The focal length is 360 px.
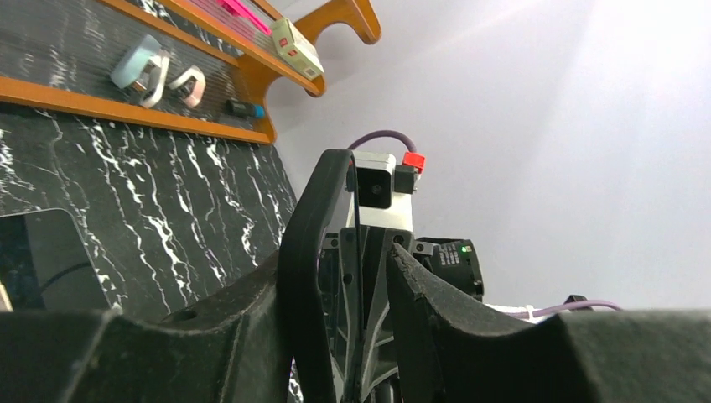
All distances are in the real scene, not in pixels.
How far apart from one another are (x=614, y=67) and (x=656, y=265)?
370 millimetres

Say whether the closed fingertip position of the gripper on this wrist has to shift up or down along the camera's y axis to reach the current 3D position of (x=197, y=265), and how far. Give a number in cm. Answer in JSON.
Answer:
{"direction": "down", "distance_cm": 5.8}

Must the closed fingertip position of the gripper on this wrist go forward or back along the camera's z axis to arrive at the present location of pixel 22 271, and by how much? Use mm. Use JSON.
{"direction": "forward", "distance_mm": 120}

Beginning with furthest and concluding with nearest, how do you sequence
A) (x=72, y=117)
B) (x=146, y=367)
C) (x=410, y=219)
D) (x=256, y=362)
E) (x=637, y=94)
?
(x=637, y=94) → (x=72, y=117) → (x=410, y=219) → (x=256, y=362) → (x=146, y=367)

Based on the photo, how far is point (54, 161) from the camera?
336mm

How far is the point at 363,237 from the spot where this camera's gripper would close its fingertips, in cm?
11.8

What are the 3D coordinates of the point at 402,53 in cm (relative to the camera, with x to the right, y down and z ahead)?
(10.9, -31.1, 74.3)

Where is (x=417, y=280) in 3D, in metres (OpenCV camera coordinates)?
(0.019, 0.021, 0.100)

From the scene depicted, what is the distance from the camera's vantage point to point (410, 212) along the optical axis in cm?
28.7

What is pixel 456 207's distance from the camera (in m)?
0.75

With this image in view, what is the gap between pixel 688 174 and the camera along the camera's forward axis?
629 millimetres

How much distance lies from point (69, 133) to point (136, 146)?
0.259 ft

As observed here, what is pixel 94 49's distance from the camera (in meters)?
0.43

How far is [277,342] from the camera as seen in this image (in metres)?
0.09

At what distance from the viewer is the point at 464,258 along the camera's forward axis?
1.103 ft

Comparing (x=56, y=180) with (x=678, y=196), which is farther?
(x=678, y=196)

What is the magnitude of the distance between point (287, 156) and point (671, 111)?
0.74m

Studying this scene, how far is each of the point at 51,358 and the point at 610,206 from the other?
2.691ft

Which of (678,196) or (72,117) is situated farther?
(678,196)

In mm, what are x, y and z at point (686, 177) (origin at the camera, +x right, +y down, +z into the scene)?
(595, -48, 631)

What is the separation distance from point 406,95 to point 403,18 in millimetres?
153

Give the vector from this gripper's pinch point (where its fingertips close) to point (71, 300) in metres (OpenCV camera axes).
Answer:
(-0.225, 0.061, 0.144)

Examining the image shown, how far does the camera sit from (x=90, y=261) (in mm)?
323

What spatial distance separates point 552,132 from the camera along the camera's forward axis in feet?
2.24

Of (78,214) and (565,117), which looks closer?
(78,214)

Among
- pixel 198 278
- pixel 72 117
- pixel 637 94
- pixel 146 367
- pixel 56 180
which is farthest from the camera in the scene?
pixel 637 94

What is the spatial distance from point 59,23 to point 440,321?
1.711 ft
